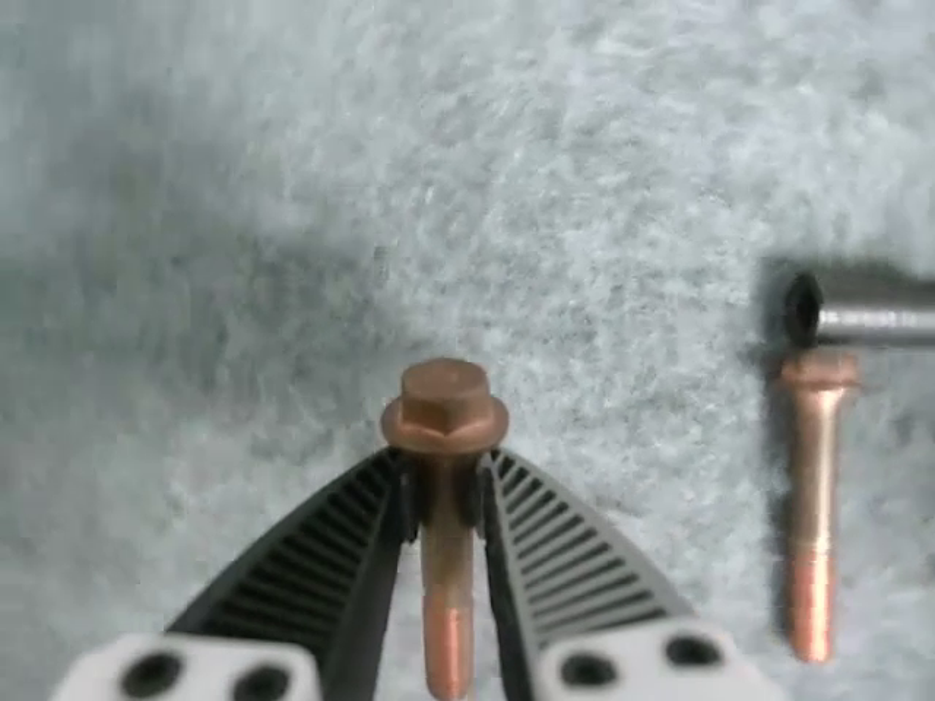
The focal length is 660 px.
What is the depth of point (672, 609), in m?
0.082
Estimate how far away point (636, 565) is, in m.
0.091
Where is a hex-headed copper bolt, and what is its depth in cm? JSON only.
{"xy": [820, 378], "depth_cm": 15.0}
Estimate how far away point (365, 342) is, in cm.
16.4
